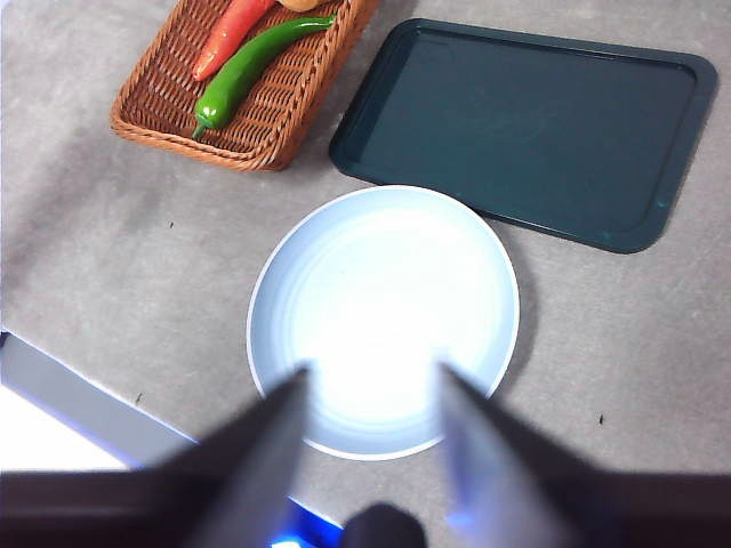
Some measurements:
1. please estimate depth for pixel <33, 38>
Around 0.664 meters.
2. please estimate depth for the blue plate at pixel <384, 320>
Around 0.380 meters.
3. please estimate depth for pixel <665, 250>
Around 0.339 meters.
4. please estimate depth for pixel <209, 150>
Around 0.410 meters.
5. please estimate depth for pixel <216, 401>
Around 0.398 meters.
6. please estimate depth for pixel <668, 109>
Around 0.366 meters.
